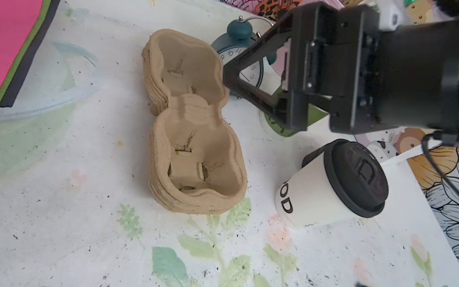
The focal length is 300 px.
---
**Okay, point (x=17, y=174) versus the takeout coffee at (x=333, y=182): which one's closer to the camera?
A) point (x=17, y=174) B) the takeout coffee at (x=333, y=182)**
A

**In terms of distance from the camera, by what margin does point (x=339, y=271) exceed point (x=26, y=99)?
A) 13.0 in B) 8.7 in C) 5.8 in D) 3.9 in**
C

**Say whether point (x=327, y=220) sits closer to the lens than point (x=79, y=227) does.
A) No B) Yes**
A

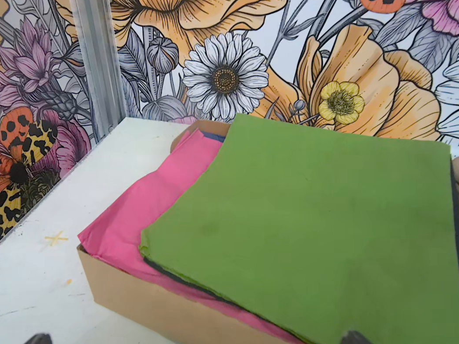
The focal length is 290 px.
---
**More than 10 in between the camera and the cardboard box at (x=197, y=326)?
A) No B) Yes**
A

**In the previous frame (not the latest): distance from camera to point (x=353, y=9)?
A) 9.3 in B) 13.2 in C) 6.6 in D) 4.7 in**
C

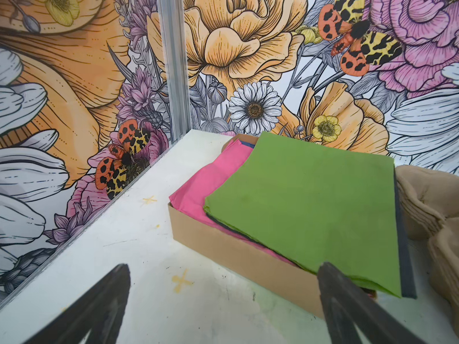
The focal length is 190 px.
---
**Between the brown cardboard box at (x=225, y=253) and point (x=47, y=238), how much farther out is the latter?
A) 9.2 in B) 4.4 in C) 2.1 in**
C

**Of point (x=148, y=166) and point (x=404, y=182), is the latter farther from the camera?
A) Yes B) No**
B

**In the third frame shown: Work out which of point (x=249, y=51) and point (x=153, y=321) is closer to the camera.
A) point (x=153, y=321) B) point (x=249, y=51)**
A

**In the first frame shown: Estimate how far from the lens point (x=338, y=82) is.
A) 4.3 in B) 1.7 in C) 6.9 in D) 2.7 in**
C

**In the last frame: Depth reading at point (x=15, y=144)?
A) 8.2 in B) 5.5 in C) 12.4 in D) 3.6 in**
A

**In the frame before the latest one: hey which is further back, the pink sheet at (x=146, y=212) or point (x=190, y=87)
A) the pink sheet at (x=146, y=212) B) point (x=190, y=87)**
B

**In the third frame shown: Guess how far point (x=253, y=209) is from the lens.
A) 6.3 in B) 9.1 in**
B

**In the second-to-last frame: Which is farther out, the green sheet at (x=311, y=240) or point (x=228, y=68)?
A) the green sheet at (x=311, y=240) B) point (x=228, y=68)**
B

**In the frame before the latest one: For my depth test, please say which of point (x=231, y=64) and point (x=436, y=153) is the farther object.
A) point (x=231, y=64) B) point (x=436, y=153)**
A

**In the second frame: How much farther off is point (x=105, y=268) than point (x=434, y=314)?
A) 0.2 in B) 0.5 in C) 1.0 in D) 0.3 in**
C

